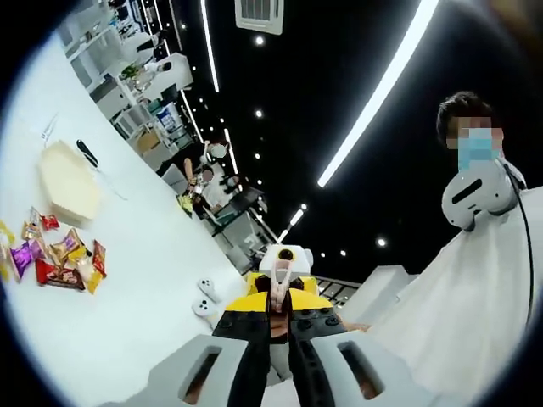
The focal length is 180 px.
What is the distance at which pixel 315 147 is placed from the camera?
310.9 centimetres

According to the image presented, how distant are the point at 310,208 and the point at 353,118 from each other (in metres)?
2.651

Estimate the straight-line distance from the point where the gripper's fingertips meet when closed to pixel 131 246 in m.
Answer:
0.458

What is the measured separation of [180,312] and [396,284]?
2.683m

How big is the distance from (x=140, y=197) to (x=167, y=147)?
164.52 inches

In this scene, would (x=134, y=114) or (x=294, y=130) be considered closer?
(x=134, y=114)

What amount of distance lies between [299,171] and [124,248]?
385.5 cm

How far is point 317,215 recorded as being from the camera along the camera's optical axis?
4.397 m

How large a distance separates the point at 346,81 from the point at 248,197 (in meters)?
2.050

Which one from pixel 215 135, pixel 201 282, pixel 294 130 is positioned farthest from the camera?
pixel 215 135

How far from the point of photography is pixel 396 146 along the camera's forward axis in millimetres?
1800

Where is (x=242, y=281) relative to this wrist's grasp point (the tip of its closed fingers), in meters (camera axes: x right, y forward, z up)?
(-0.298, 1.446, -0.646)

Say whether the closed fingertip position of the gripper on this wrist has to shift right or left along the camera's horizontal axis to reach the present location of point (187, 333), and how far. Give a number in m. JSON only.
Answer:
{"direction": "left", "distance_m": 0.211}

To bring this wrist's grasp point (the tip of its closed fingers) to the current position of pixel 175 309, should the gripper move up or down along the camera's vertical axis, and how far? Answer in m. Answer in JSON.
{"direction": "down", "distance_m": 0.216}

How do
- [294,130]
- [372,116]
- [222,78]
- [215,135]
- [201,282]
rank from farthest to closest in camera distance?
[215,135] → [222,78] → [294,130] → [372,116] → [201,282]

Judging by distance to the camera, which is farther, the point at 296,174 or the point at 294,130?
the point at 296,174

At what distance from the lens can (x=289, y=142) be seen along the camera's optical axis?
356.9cm

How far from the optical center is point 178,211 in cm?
120.5

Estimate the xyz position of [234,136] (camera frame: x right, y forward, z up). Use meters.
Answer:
(-1.240, 5.225, 2.217)

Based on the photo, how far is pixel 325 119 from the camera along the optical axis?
2527 millimetres

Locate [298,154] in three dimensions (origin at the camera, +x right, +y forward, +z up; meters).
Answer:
(0.503, 3.635, 1.113)

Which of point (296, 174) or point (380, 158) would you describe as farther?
point (296, 174)

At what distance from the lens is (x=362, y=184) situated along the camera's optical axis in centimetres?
269.0

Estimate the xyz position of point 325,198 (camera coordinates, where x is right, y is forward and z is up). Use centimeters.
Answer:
(109.8, 375.4, 19.3)

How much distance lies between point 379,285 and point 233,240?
4.352 meters

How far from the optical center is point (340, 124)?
2359 mm

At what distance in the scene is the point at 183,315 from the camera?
1.233 feet
